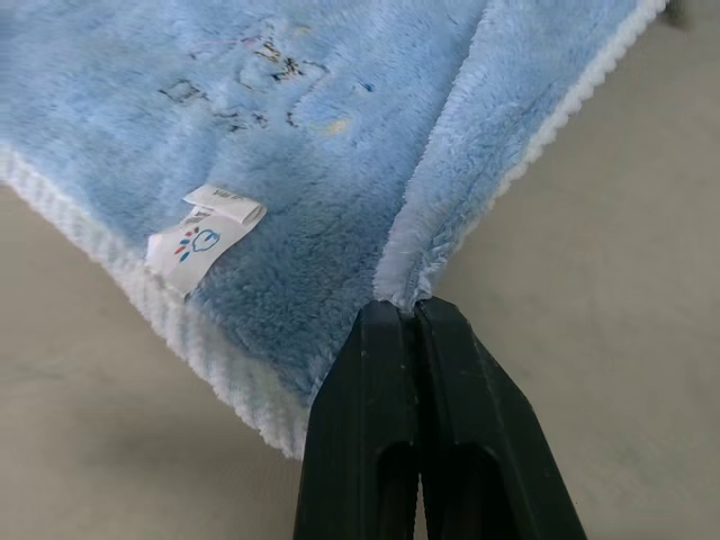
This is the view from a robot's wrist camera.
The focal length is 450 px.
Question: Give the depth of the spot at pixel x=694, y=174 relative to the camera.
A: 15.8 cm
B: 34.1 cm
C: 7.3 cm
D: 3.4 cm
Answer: A

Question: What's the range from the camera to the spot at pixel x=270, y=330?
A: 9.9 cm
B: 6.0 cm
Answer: A

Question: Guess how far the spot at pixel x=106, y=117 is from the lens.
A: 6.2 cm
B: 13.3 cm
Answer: B

